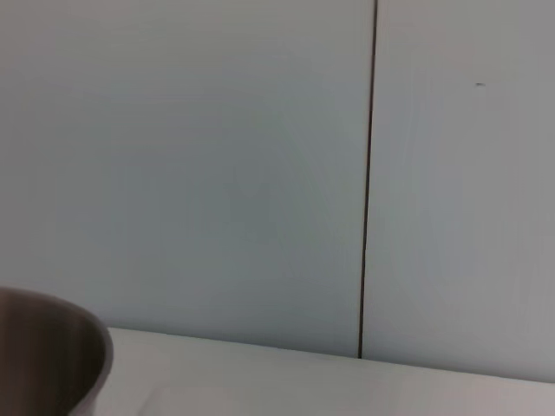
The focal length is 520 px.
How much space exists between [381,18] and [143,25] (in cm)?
19.5

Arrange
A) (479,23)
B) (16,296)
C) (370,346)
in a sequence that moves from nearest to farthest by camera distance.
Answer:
1. (16,296)
2. (479,23)
3. (370,346)

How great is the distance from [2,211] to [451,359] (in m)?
0.430

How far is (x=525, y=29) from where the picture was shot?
0.385 meters

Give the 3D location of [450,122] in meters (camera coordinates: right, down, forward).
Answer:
(0.129, -0.067, 0.407)

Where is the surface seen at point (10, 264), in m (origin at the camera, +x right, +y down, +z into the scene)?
(-0.263, 0.054, 0.511)

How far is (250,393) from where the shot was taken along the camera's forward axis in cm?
37.3

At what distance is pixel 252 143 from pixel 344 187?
0.281 feet

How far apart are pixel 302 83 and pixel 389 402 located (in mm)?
249

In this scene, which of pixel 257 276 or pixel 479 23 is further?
pixel 257 276

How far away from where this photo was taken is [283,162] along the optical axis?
1.441 feet

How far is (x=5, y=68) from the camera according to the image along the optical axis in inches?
18.63

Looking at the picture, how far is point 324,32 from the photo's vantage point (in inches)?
16.21

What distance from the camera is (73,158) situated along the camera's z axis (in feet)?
1.564

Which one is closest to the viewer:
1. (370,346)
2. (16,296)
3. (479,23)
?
(16,296)

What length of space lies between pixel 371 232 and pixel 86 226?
260 millimetres

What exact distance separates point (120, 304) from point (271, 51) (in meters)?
0.270

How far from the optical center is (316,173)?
43.6 centimetres

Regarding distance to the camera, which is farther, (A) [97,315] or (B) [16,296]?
(A) [97,315]

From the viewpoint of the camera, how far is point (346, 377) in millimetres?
405

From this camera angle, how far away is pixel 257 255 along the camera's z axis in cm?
46.0

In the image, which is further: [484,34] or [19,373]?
[484,34]

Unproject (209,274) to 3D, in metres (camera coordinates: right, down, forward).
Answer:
(-0.067, 0.059, 0.472)
